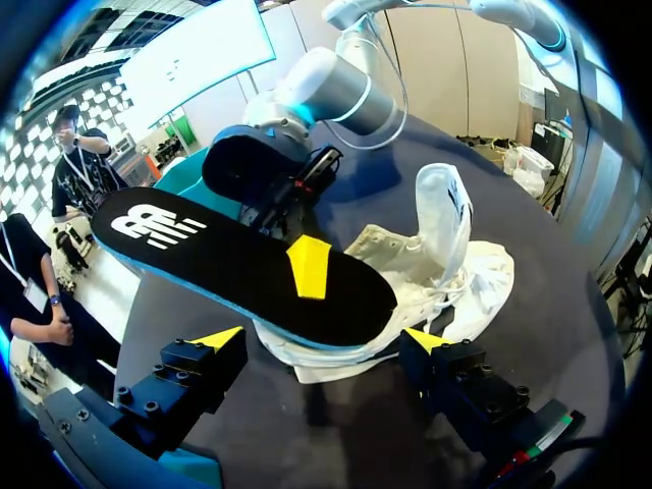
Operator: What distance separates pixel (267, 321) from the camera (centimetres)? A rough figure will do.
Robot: Somewhere near 11 centimetres.
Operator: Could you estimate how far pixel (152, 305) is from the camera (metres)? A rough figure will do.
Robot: 0.36 metres from the camera.
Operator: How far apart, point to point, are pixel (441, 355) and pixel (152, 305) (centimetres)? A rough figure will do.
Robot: They're about 52 centimetres apart.
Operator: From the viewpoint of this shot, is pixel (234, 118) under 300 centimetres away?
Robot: Yes.
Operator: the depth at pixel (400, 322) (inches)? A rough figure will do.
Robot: Roughly 6 inches from the viewpoint.
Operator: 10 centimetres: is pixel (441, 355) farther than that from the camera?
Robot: No.
